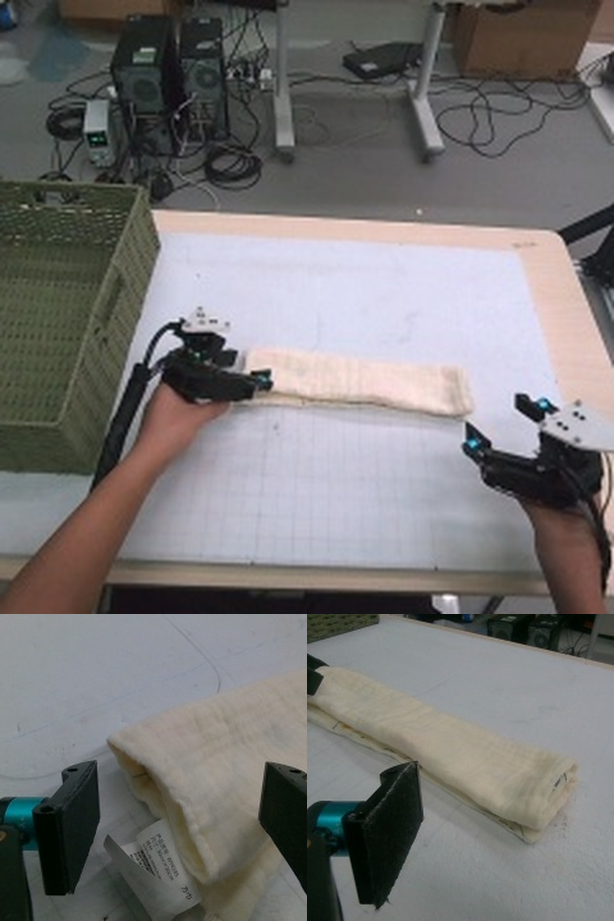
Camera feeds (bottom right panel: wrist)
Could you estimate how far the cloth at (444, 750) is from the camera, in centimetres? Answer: approx. 21.7 centimetres
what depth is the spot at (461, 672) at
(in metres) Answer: approx. 0.376 metres
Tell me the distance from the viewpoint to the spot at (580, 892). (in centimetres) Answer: approx. 15.3 centimetres
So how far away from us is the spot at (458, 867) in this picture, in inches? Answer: approx. 6.7 inches
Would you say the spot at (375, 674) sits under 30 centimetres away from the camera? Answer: no
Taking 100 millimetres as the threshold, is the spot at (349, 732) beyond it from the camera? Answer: yes
